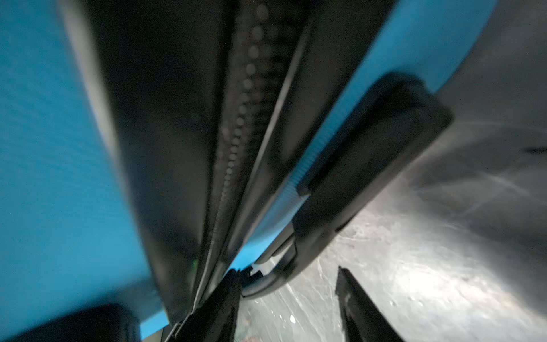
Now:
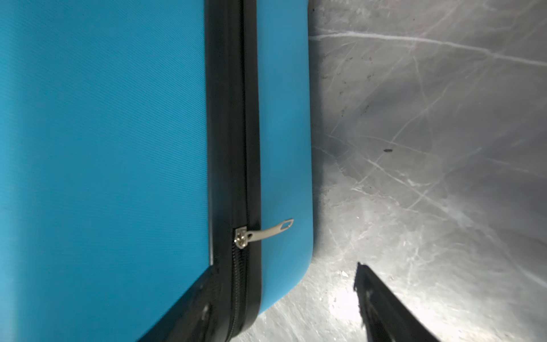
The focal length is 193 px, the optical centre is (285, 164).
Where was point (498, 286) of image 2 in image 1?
out of view
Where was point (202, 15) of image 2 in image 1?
out of view
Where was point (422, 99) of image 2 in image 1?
out of view
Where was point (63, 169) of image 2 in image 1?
out of view
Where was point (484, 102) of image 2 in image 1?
out of view
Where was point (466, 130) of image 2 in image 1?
out of view
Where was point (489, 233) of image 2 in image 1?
out of view
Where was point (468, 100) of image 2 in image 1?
out of view
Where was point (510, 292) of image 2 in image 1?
out of view
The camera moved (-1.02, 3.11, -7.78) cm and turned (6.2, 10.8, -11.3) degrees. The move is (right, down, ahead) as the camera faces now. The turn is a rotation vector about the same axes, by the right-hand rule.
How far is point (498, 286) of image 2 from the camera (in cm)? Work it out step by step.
In image 1: out of view, so can't triangulate
Depth by eye ≈ 11.5 cm
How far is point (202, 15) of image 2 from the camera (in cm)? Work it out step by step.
In image 1: out of view, so can't triangulate
Depth by eye ≈ 10.6 cm
